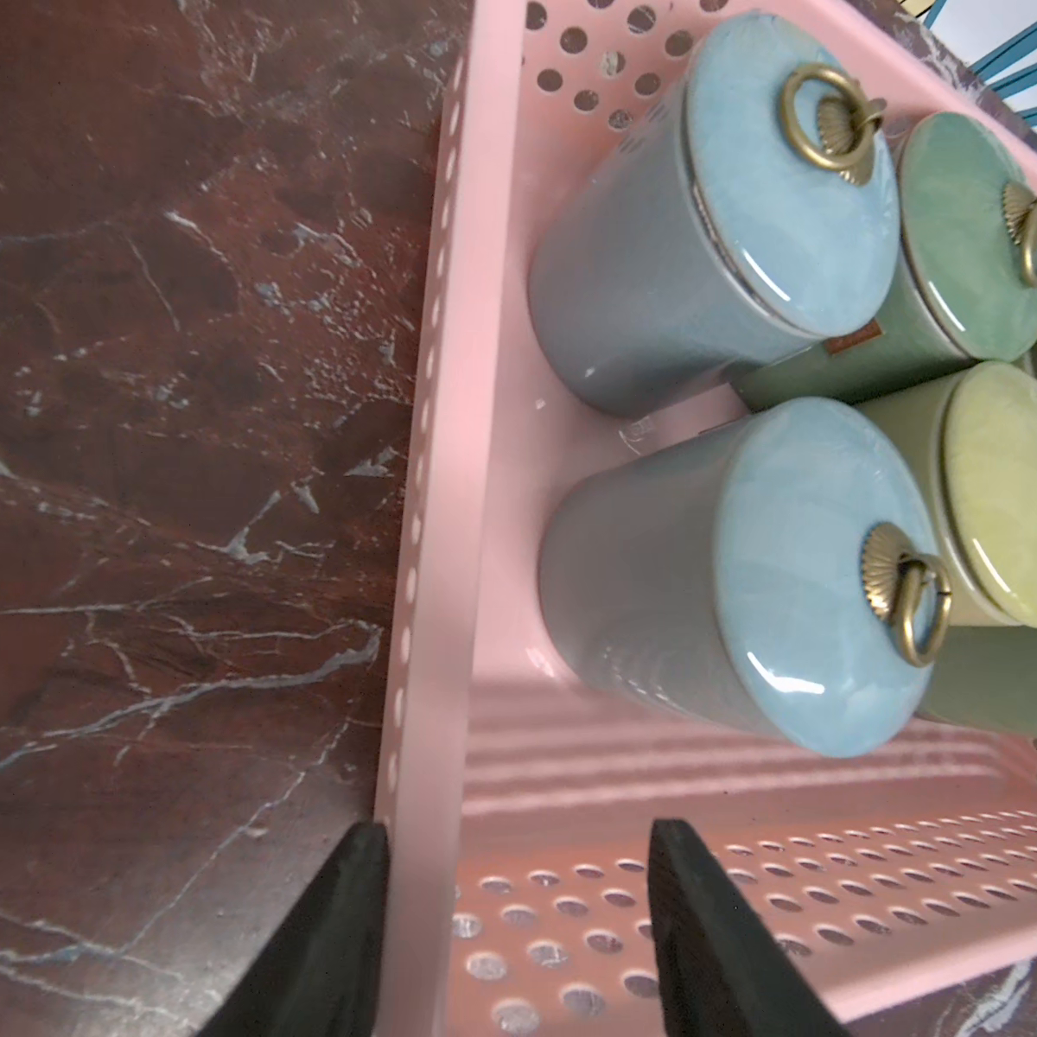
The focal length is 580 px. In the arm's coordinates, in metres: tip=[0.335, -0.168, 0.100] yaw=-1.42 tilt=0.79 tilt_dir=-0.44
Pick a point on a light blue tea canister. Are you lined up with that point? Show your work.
Light blue tea canister: at (718, 253)
Spot straight below the gripper: (375, 745)
Error right in the image ≈ 0.055 m
Error up in the image ≈ 0.114 m
Image right, in the arm's axes = (cos(yaw), sin(yaw)) = (cos(-1.42), sin(-1.42)) = (0.150, -0.989)
Image up, in the arm's axes = (-sin(yaw), cos(yaw)) = (0.989, 0.150)
Move = error right * image right + error up * image up = 0.055 * (0.150, -0.989) + 0.114 * (0.989, 0.150) = (0.121, -0.037) m
Goal = tip + move = (0.335, -0.168) + (0.121, -0.037) = (0.456, -0.205) m
Distance to move = sqrt(0.121^2 + (-0.037)^2) = 0.127 m
Lined up (within 0.02 m)? 0.127 >= 0.02, so no
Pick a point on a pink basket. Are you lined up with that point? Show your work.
Pink basket: at (937, 858)
Spot straight below the gripper: (375, 745)
Error right in the image ≈ 0.187 m
Error up in the image ≈ -0.046 m
Image right, in the arm's axes = (cos(yaw), sin(yaw)) = (cos(-1.42), sin(-1.42)) = (0.150, -0.989)
Image up, in the arm's axes = (-sin(yaw), cos(yaw)) = (0.989, 0.150)
Move = error right * image right + error up * image up = 0.187 * (0.150, -0.989) + (-0.046) * (0.989, 0.150) = (-0.017, -0.192) m
Goal = tip + move = (0.335, -0.168) + (-0.017, -0.192) = (0.318, -0.360) m
Distance to move = sqrt((-0.017)^2 + (-0.192)^2) = 0.193 m
Lined up (within 0.02 m)? 0.193 >= 0.02, so no
